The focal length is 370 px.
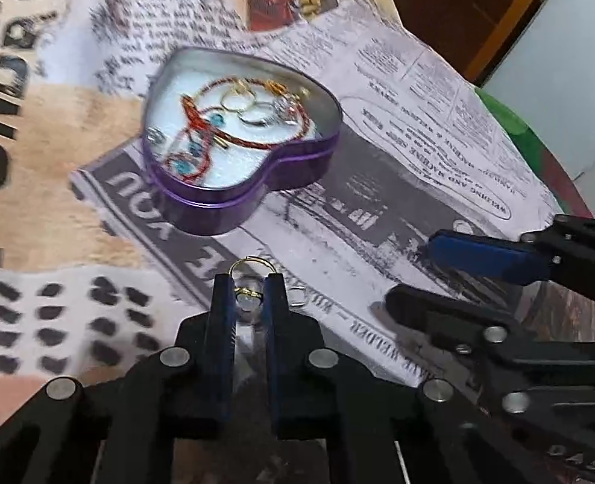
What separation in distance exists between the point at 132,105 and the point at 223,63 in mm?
58

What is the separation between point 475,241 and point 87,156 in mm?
191

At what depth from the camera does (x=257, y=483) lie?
106 mm

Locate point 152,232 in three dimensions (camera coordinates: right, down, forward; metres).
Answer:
(-0.065, -0.004, 0.158)

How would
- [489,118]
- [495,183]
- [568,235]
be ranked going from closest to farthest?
[568,235] < [495,183] < [489,118]

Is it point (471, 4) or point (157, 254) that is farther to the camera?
point (471, 4)

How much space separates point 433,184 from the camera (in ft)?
0.70

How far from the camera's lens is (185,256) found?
0.16m

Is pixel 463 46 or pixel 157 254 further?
pixel 463 46

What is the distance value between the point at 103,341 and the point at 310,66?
0.22 meters

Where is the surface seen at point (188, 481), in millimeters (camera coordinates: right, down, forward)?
(-30, 75, 93)

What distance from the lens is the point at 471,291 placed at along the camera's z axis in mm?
180

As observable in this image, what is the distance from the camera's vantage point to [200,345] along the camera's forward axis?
8.7cm

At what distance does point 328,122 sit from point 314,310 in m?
0.09

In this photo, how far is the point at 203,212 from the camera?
5.96 inches

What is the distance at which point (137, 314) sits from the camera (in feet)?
0.42

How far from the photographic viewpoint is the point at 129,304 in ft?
0.43

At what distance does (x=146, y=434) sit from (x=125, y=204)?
0.13 meters

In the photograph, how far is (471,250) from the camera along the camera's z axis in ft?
0.51

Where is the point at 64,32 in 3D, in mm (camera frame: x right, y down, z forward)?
(-135, -120, 160)

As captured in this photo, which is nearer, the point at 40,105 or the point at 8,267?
the point at 8,267

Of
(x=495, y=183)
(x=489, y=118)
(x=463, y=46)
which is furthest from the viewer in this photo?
(x=463, y=46)

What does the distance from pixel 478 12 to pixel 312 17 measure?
69.44 inches
